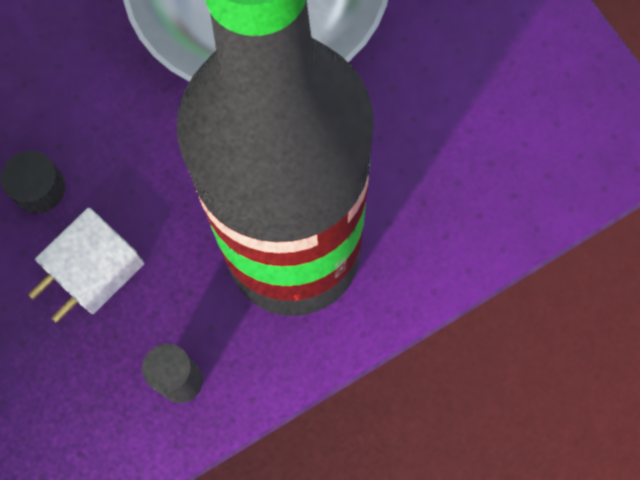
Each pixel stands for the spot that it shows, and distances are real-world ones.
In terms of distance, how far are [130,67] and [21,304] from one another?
15.5 centimetres

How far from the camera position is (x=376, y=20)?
1.830 ft

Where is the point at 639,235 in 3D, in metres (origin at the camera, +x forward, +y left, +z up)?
(1.327, -0.437, 0.006)

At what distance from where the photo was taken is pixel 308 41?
0.30 m

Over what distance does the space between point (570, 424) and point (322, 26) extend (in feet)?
2.73

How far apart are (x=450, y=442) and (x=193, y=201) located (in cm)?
78.6

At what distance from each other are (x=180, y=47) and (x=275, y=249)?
213 millimetres

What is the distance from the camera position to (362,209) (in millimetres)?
433

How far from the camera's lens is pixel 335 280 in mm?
495

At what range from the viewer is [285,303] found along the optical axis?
511 mm

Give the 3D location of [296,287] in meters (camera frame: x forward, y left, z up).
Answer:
(0.476, 0.012, -0.023)

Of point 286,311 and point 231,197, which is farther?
point 286,311

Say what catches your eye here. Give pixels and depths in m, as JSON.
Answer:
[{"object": "cap", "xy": [33, 182], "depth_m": 0.543}, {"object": "cylinder", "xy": [172, 373], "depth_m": 0.484}]

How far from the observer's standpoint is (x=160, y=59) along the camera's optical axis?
0.55m

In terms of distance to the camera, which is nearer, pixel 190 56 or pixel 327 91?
pixel 327 91

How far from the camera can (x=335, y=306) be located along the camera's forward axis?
54.3cm

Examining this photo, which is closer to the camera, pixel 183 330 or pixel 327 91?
pixel 327 91

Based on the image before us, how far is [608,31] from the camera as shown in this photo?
588mm
